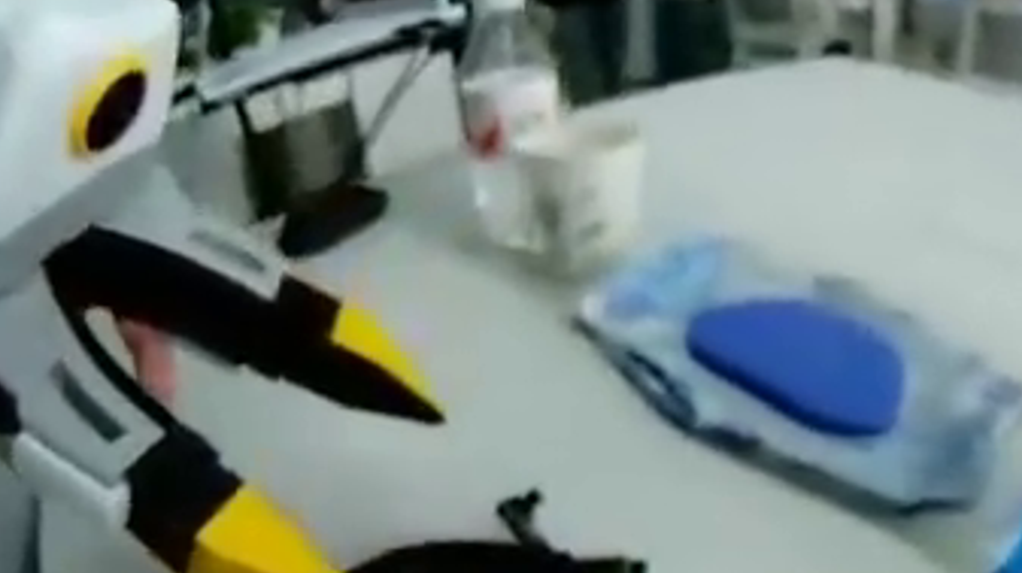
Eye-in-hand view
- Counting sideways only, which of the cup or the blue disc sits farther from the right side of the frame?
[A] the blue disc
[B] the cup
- B
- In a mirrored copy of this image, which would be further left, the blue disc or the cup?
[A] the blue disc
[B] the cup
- A
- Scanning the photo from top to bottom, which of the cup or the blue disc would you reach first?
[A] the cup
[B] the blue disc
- A
